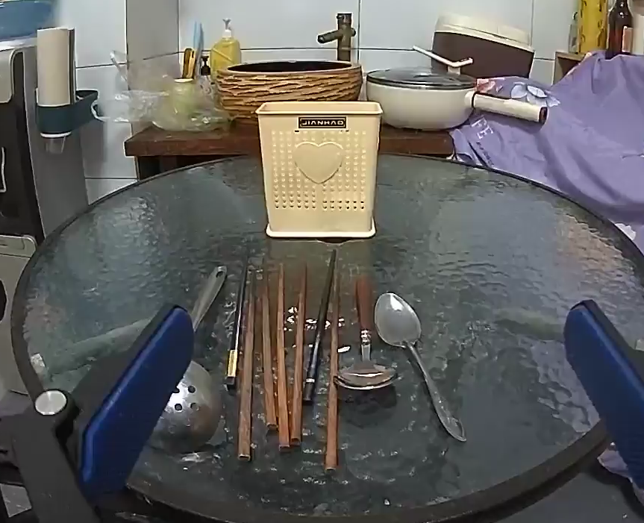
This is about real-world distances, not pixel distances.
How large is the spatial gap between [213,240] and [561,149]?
77.0cm

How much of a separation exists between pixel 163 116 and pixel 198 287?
717 mm

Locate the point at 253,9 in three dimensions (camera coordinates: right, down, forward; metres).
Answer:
(-0.239, -0.788, 1.294)

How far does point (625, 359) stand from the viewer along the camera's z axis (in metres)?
0.083

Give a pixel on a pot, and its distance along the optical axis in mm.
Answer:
[422,107], 1003 mm

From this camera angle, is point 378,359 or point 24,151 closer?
point 378,359

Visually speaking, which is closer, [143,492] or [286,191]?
[143,492]

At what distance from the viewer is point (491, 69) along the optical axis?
44.96 inches

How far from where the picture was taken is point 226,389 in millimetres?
343

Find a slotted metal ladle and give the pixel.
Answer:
(187, 406)

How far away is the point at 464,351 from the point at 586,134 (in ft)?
2.583

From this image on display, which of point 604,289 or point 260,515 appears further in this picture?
point 604,289

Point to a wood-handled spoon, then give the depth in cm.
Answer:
[366, 346], 37.9 cm

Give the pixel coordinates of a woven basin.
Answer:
(288, 89)

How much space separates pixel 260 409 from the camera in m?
0.323

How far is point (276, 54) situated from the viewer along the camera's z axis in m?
1.365

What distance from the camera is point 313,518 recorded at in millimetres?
241

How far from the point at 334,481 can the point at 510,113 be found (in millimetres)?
936

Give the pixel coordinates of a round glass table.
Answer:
(527, 257)

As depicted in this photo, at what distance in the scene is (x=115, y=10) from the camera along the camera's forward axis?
93.7 cm

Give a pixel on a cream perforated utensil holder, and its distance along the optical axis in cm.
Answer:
(319, 171), 52.9 cm

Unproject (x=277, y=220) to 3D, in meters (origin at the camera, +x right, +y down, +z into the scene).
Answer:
(-0.056, -0.050, 0.569)

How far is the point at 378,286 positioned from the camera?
475mm
